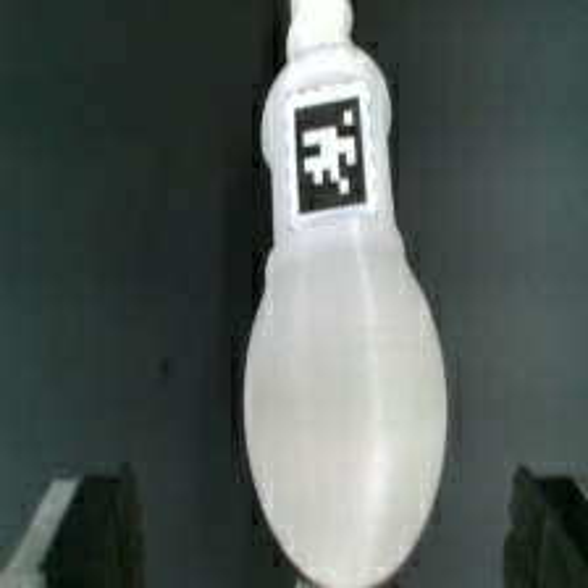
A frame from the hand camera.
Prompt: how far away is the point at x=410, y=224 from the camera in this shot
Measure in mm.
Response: ~163 mm

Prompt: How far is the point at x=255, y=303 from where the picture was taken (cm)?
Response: ~16.0 cm

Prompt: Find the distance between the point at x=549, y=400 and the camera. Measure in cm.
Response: ~15.6 cm

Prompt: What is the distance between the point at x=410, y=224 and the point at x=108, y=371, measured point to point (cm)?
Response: ~12.0 cm

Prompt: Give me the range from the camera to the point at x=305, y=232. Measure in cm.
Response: ~11.5 cm

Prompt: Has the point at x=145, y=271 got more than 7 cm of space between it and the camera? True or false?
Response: true

